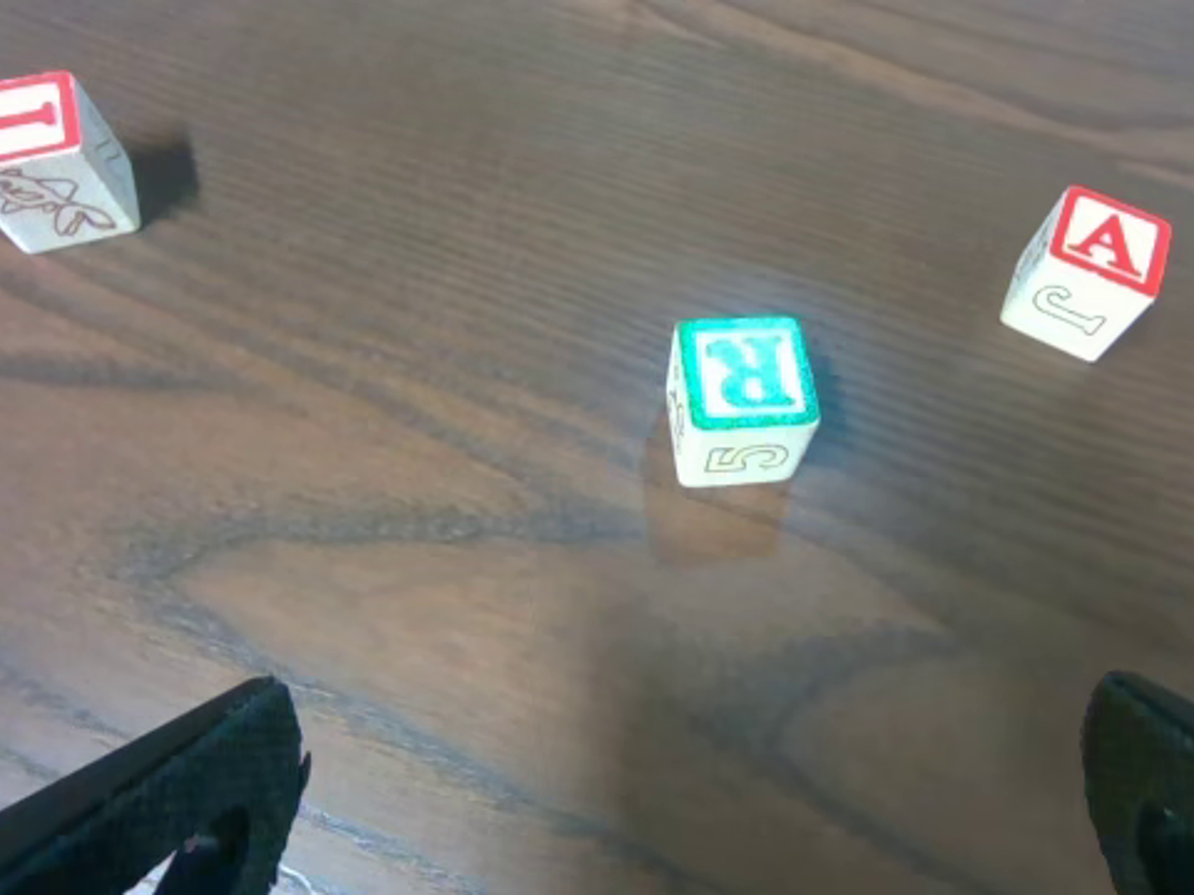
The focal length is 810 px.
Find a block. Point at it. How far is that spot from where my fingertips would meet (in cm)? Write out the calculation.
Where the fingertips would meet: pixel (677, 739), depth ~ 9.5 cm
Block: pixel (36, 160), depth ~ 19.5 cm
Ahead = object depth - fingertip depth = 19.5 - 9.5 = 10.0 cm
Right of the fingertips ~ -15.7 cm
Down from the fingertips ~ -10.4 cm
Distance = sqrt(ahead**2 + right**2 + down**2) = sqrt(10.0**2 + (-15.7)**2 + (-10.4)**2) = 21.3 cm
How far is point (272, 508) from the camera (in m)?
0.190
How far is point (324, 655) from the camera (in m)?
0.176
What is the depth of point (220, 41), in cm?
25.9
